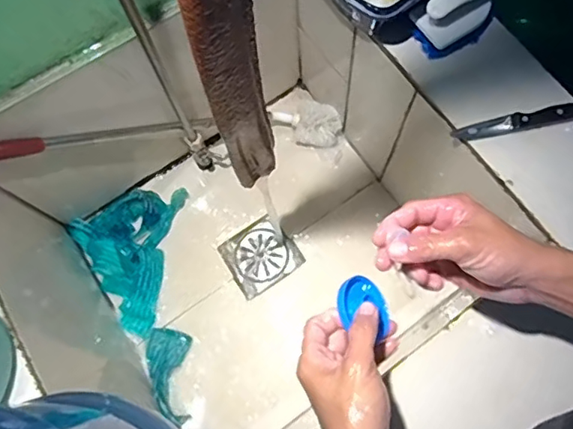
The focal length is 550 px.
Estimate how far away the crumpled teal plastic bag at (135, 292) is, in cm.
87.7
